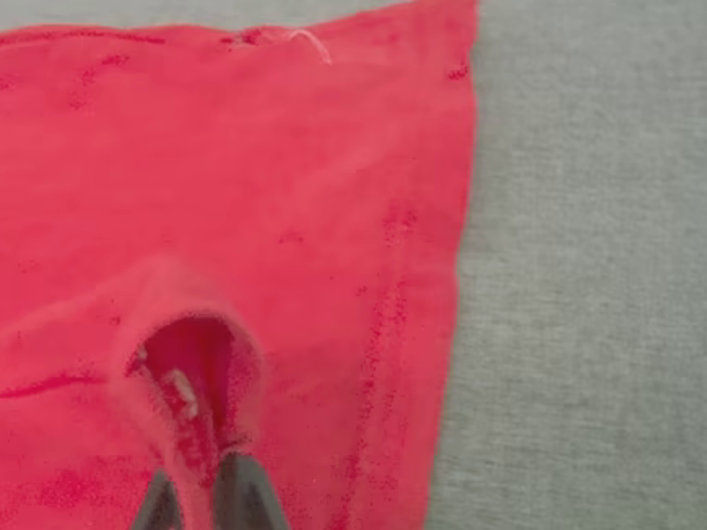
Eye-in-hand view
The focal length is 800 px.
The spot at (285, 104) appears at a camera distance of 10.0 inches.
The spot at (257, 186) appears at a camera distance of 8.8 inches.
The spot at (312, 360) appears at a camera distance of 7.6 inches.
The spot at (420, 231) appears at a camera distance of 8.5 inches.
